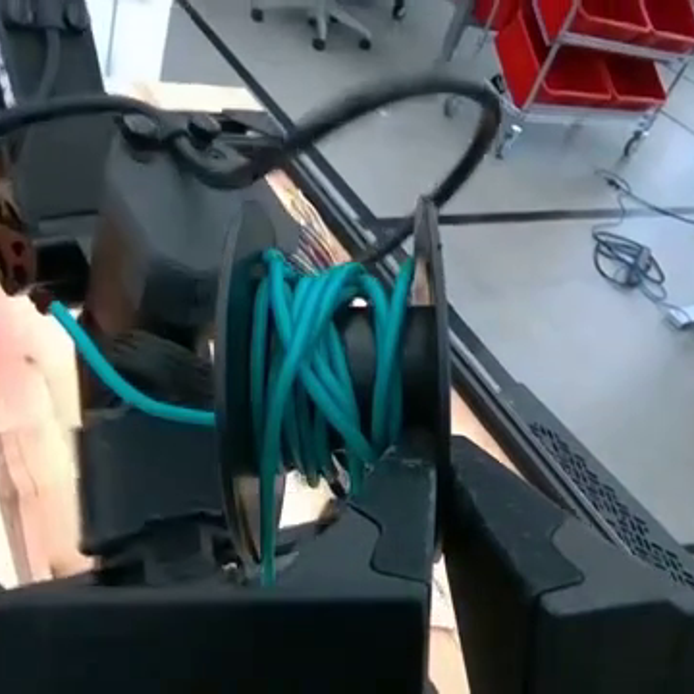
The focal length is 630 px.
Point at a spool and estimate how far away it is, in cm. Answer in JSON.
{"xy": [428, 392], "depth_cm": 10.7}
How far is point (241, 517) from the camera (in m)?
0.113
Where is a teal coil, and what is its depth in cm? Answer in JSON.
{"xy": [305, 401], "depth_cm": 11.5}
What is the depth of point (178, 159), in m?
0.212
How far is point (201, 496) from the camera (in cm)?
21.1
